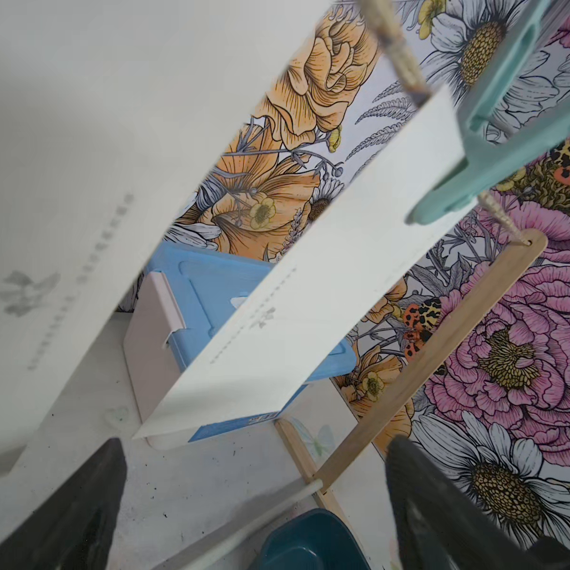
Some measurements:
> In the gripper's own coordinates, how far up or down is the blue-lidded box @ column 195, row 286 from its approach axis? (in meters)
down by 0.123 metres
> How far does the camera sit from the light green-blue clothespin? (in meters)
~0.094 metres
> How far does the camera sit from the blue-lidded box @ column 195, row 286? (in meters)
~0.441 metres
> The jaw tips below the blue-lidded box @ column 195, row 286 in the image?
yes
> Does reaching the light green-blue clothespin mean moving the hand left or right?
right
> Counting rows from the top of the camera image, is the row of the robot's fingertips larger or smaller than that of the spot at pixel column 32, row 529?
smaller
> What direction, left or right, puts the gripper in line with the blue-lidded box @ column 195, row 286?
left
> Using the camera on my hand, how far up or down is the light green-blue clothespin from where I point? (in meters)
up by 0.073 metres
